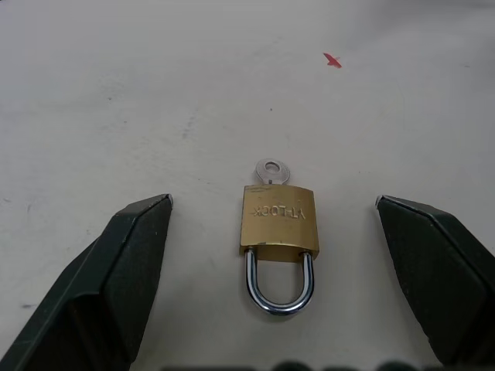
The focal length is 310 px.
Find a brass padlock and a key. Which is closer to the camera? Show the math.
Brass padlock: pixel (278, 221), depth ≈ 8.9 cm
Key: pixel (270, 171), depth ≈ 11.3 cm
Depths: 8.9 < 11.3
Closer: brass padlock
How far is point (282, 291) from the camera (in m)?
0.089
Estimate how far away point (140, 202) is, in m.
0.090
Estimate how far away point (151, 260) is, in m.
0.082
